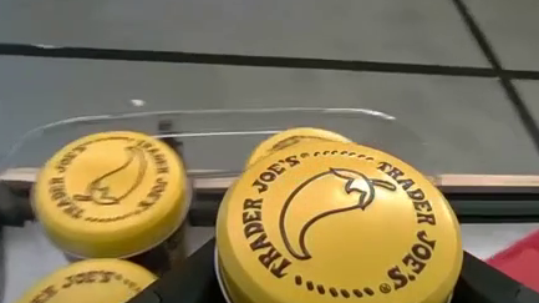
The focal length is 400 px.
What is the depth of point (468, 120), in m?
1.68
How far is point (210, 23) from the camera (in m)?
1.91
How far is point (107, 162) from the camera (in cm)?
13.8
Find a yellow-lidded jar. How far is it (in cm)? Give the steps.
Location: (112, 192)
Endpoints: (36, 183), (187, 208)
Apparent span = sqrt((187 - 36)^2 + (208 - 183)^2) = 153 px
Real span ≈ 4.9 cm
Distance = focal length * real span / apparent span = 400 * 4.9 / 153 = 12.8 cm
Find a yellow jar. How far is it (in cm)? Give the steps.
Location: (339, 246)
Endpoints: (218, 253), (461, 253)
Apparent span = 461 - 218 = 243 px
Real span ≈ 4.5 cm
Distance = focal length * real span / apparent span = 400 * 4.5 / 243 = 7.4 cm
